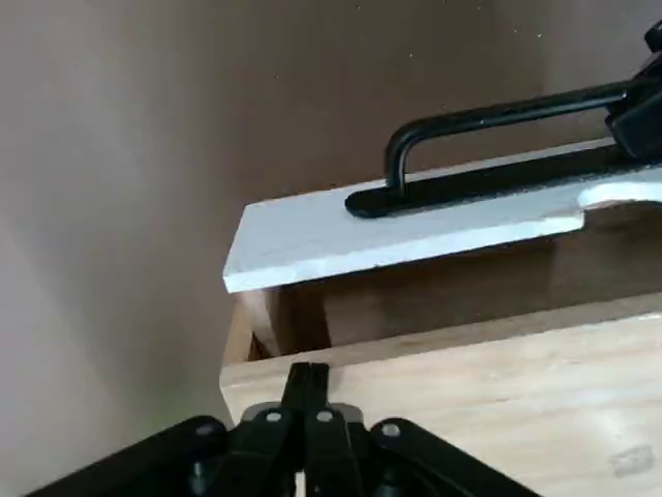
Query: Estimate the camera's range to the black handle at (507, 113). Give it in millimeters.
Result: 145 millimeters from the camera.
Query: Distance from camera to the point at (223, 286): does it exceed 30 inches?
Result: nope
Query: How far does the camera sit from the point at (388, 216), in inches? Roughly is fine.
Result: It's about 6 inches away.
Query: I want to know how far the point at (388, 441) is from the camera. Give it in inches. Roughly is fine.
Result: 4 inches or so.
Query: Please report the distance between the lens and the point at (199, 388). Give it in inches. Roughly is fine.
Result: The depth is 17 inches.
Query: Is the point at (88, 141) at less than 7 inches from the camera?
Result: nope
